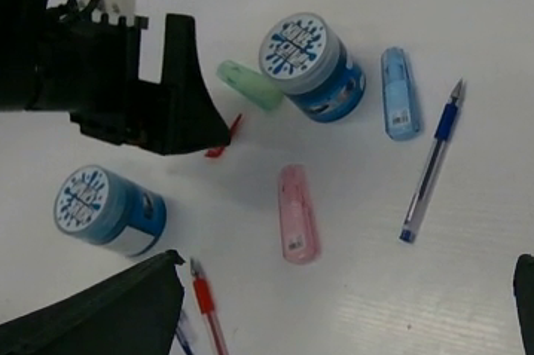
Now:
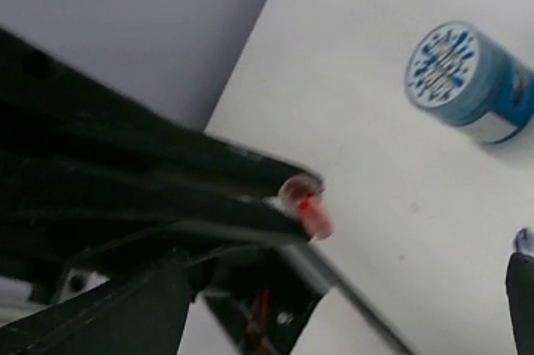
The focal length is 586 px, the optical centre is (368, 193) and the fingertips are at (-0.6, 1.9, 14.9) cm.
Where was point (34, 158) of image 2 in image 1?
out of view
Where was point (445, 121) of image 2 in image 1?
[92, 240]
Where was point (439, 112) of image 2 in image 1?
[86, 233]
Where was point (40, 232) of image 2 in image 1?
out of view
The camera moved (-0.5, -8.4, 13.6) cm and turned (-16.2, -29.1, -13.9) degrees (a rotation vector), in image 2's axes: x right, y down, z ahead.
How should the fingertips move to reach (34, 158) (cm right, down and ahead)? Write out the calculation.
Match in image 1: out of view, so can't triangulate
Depth by eye ≈ 15.0 cm
Right of the camera = (x − centre x) × depth / focal length = (34 − 368) × 15.0 / 586 = -8.5 cm
Down from the camera = (y − centre y) × depth / focal length = (158 − 193) × 15.0 / 586 = -0.9 cm
Offset = (right, down, depth) − fingertips = (-8.5, -0.9, 15.0) − (-0.6, 1.9, 14.9) = (-7.9, -2.8, 0.1) cm
If I closed now, would that point be between the fingertips? no
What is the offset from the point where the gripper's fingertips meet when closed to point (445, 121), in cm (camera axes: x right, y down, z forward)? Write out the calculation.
Match in image 1: (92, 240)
Lens distortion: small
Corrected for the turn = (92, 240) rotated by (16.2, 29.1, 13.9) degrees = (421, 45)
Shift in y = 45 − 121 = -76 px
Pixels from centre = 45 − 193 = -148 px
Depth = (focal length × move down − pixels from centre × move ahead) / shift = (586 × (-8.4) − (-148) × 13.6) / (-76) = (-4922.4 − (-2012.8)) / (-76) = -2909.6 / (-76) = 38.3 cm
Right of the camera = (x − centre x) × depth / focal length = (445 − 368) × 38.3 / 586 = 5.0 cm
Down from the camera = (y − centre y) × depth / focal length = (121 − 193) × 38.3 / 586 = -4.7 cm
Offset = (right, down, depth) − fingertips = (5.0, -4.7, 38.3) − (-0.6, 1.9, 14.9) = (5.6, -6.6, 23.4) cm
If I closed now, would that point be between the fingertips? no
